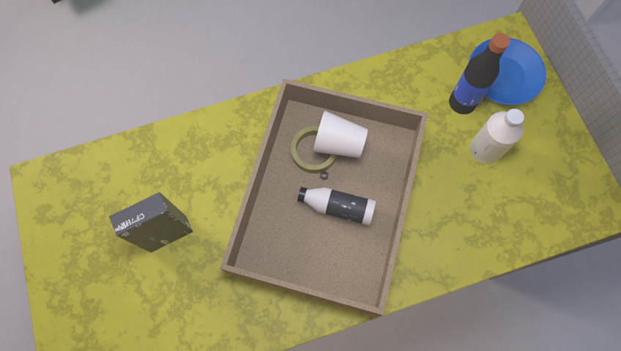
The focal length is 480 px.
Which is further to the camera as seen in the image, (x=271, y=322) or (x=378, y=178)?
(x=378, y=178)

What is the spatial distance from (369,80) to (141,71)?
4.554 feet

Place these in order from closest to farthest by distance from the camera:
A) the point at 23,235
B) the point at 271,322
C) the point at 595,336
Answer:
the point at 271,322 → the point at 23,235 → the point at 595,336

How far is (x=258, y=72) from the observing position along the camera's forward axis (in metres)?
2.113

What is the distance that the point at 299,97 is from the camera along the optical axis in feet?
3.381

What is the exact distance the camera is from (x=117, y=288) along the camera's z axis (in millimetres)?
935

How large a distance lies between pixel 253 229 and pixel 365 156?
275mm

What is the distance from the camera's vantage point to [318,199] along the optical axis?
932mm

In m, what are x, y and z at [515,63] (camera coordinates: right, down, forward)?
(0.453, -0.249, 1.073)

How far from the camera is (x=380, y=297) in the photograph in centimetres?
86.2

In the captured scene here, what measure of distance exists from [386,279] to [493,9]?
1774mm

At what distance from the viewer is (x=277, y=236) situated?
3.149ft

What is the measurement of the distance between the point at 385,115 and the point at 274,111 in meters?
0.230

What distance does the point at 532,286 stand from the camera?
1.809 meters

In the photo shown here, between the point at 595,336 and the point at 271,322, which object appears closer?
the point at 271,322

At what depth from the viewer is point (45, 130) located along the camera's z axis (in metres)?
2.040

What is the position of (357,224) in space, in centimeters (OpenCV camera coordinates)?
(9.4, 9.8, 96.5)
